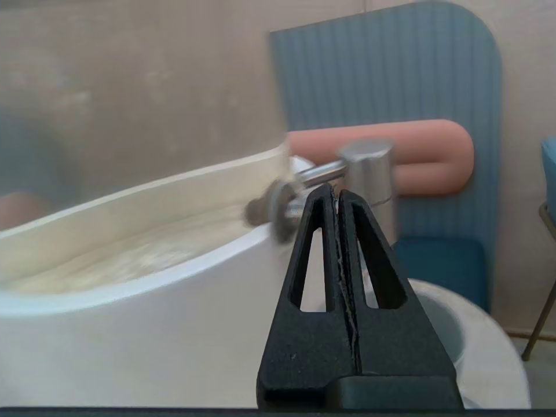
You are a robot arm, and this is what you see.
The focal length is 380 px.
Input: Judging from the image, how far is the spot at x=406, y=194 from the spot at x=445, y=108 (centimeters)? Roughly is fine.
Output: The straight-line distance between the spot at x=406, y=194 and the spot at x=445, y=108 is 27cm.
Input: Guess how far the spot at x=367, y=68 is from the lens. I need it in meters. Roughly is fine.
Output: From the lens, the spot at x=367, y=68 is about 1.03m away.
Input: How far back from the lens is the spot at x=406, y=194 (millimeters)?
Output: The spot at x=406, y=194 sits 1129mm from the camera.
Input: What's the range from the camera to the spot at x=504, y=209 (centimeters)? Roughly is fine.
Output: The camera sees the spot at x=504, y=209 at a depth of 104cm.
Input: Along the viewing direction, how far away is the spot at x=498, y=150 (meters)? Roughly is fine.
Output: The camera is separated from the spot at x=498, y=150 by 0.98m.
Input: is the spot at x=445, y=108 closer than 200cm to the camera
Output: Yep.
